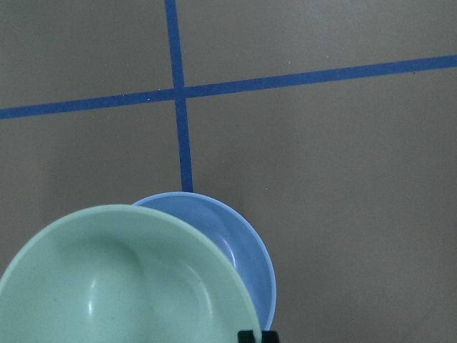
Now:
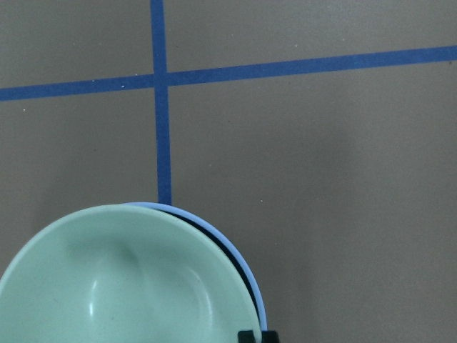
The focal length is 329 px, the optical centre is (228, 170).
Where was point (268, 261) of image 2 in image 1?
[272, 236]
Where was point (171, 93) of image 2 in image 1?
[189, 104]
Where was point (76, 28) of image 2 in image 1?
[106, 51]
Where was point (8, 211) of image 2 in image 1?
[56, 206]
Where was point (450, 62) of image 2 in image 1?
[412, 73]
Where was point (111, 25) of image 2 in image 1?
[136, 48]
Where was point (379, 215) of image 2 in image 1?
[359, 196]
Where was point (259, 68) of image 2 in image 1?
[260, 81]
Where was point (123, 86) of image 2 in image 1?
[148, 99]
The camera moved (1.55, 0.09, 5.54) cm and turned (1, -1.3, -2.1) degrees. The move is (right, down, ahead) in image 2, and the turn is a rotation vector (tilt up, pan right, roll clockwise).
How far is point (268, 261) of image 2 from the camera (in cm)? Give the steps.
Match in image 1: (272, 236)
Lens distortion: small
Corrected for the turn = (272, 236) rotated by (-1, 1.3, 2.1) degrees = (277, 244)
Shift in y = 244 - 261 = -17 px
Pixels from centre = 244 - 170 = 74 px
Depth = (focal length * move down - pixels from centre * move ahead) / shift = (329 * 0.09 - 74 * 5.54) / (-17) = (29.61 - 409.96) / (-17) = -380.35 / (-17) = 22.4 cm
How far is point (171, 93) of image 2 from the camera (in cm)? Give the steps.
Match in image 1: (189, 104)
Lens distortion: small
Corrected for the turn = (189, 104) rotated by (-1, 1.3, 2.1) degrees = (199, 109)
Shift in x = 199 - 171 = 28 px
Pixels from centre = 199 - 228 = -29 px
Depth = (focal length * move right - pixels from centre * move ahead) / shift = (329 * 1.55 - (-29) * 5.54) / 28 = (509.95 - (-160.66)) / 28 = 670.61 / 28 = 24.0 cm
